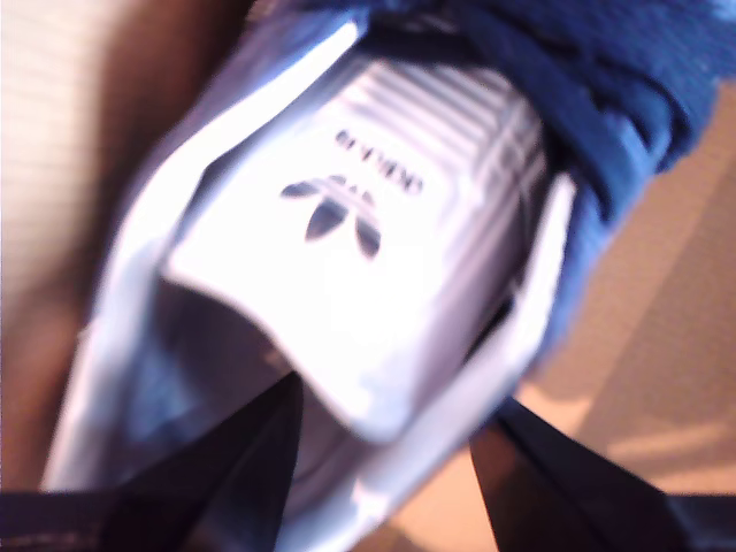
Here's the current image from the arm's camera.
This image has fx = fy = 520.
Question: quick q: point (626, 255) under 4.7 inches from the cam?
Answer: No.

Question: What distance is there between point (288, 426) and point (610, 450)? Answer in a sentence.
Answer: It's about 4.4 inches.

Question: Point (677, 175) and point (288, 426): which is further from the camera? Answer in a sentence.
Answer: That would be point (677, 175).

